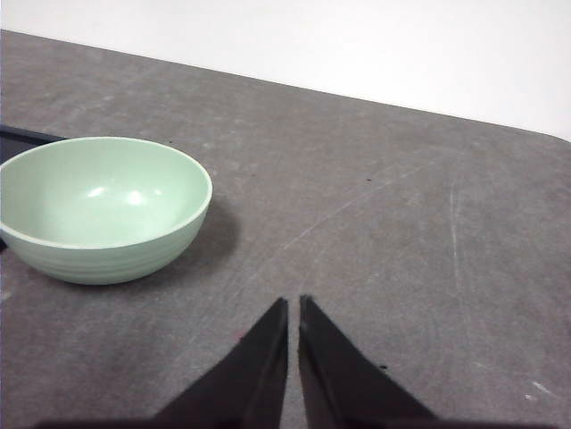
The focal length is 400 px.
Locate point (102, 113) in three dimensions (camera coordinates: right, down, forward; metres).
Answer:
(-0.227, -0.119, 0.483)

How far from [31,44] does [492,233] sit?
2.387 feet

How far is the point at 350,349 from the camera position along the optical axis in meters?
0.091

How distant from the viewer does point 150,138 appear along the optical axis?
0.451 meters

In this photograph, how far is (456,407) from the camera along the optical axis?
0.776 ft

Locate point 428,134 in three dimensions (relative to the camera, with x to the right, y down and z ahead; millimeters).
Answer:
(204, -119, 610)

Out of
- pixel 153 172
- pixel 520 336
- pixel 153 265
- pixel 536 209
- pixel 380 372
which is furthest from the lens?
pixel 536 209

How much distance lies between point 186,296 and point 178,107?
33.5cm

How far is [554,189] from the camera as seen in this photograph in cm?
52.0

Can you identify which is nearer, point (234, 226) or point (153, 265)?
point (153, 265)

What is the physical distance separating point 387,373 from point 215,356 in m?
0.105

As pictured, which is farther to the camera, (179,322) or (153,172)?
(153,172)

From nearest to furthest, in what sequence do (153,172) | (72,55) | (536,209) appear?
(153,172) → (536,209) → (72,55)

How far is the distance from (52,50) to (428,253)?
2.106 ft

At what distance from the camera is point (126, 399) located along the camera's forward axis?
0.209m

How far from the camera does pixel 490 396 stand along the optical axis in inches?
9.70

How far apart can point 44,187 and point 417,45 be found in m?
0.571

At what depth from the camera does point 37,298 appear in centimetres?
25.1

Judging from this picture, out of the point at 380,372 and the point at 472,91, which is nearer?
the point at 380,372

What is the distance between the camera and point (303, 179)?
1.416 ft

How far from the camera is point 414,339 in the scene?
0.273 metres

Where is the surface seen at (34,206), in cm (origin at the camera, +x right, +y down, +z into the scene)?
(-18.3, -0.5, 28.6)

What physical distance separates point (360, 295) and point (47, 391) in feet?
0.660
